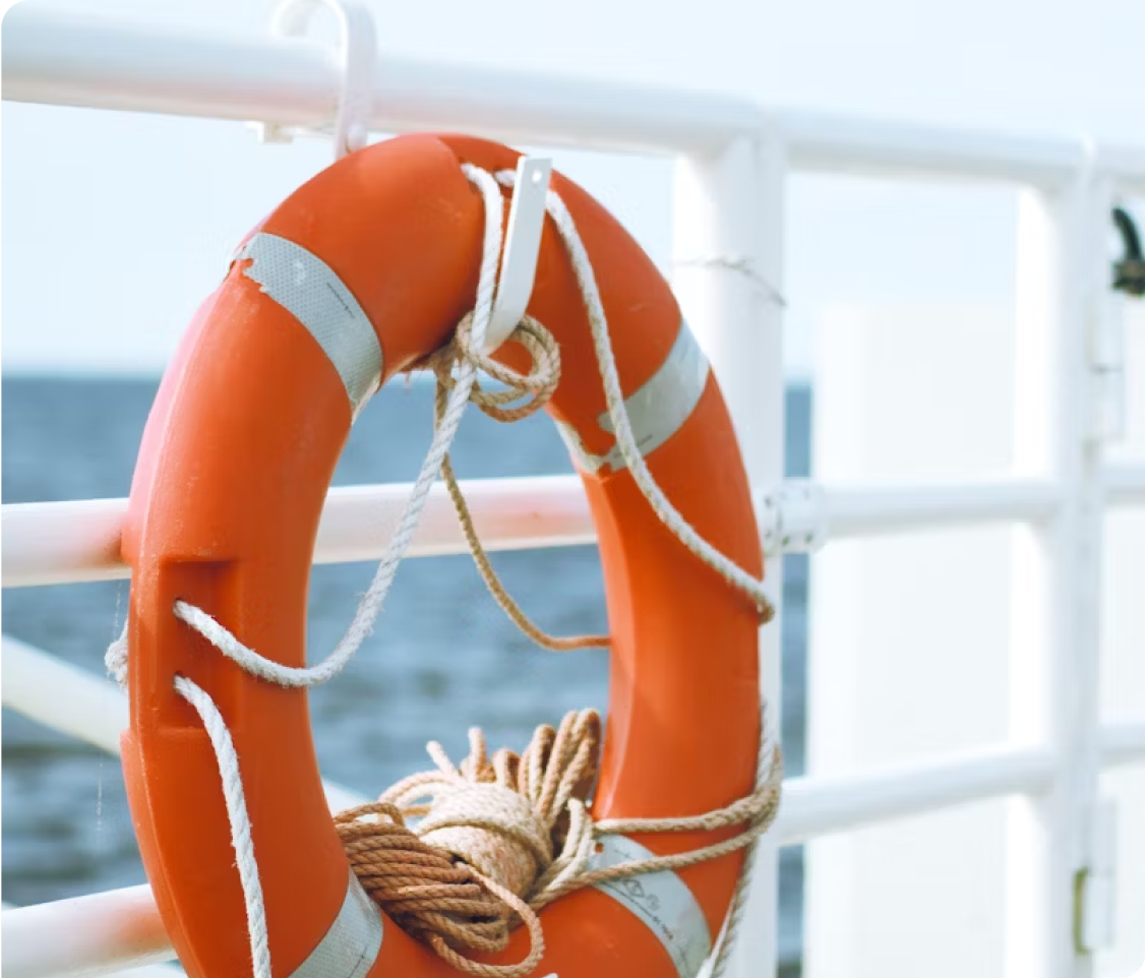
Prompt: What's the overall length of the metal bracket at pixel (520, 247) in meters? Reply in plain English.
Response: Measured along its longest side, the metal bracket at pixel (520, 247) is about 0.17 m.

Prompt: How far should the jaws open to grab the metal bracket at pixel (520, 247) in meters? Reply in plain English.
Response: The true width of the metal bracket at pixel (520, 247) is 0.03 m.

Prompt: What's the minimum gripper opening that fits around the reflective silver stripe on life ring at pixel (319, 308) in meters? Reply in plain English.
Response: The true width of the reflective silver stripe on life ring at pixel (319, 308) is 0.05 m.

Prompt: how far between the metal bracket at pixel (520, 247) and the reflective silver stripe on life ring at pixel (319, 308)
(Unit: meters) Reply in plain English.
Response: The distance of the metal bracket at pixel (520, 247) from the reflective silver stripe on life ring at pixel (319, 308) is about 0.19 m.

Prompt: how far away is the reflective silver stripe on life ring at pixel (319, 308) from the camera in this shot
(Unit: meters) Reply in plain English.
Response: Relative to the camera, the reflective silver stripe on life ring at pixel (319, 308) sits at a depth of 2.18 m.

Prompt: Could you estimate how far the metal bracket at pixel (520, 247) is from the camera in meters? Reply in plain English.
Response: The z-distance from the camera to the metal bracket at pixel (520, 247) is 2.27 m.

